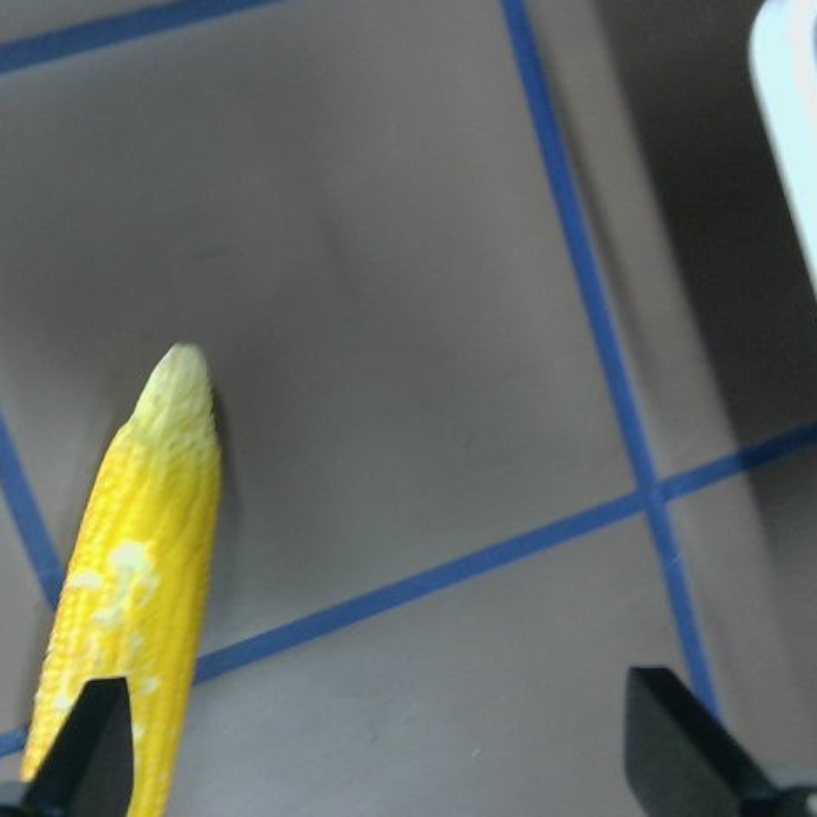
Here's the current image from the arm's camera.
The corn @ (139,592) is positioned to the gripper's left.
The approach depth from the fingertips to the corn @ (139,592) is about 11 centimetres.
